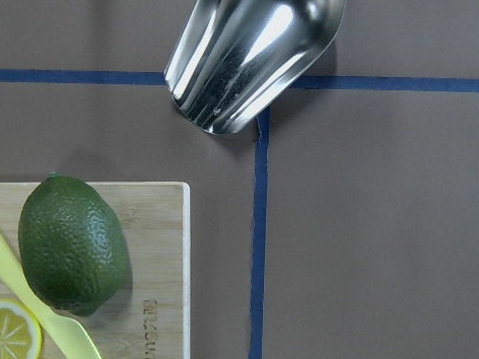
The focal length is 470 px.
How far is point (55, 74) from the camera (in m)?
0.37
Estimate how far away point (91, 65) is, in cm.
36.5
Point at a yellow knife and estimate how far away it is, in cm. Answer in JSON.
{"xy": [78, 347], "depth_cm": 34.1}
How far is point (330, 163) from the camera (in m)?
0.35
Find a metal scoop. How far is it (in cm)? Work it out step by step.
Pixel: (254, 41)
Edges: (194, 5), (313, 62)
Size in the image = √((313 − 194)² + (62 − 5)²) = 132 px
Real size ≈ 9.4 cm
Distance from the camera = focal length × real size / size in the image = 470 × 9.4 / 132 = 33.5 cm
